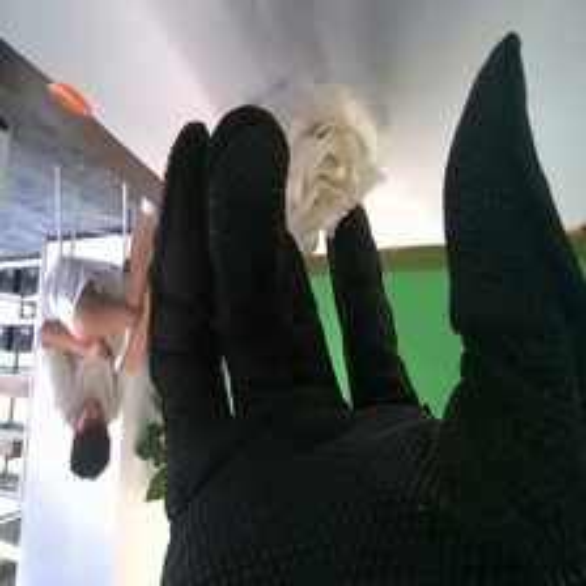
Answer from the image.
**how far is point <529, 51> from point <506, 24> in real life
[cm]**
Roughly 1.9 cm.

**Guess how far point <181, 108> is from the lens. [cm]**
Roughly 15.1 cm.

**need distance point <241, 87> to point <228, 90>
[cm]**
Roughly 0.7 cm.

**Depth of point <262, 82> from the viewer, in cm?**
Roughly 13.7 cm.

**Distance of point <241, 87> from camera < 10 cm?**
No.

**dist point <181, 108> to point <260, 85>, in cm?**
Roughly 4.4 cm.

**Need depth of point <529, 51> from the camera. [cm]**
Roughly 12.3 cm.

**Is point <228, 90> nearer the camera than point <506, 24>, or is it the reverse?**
Point <506, 24>.

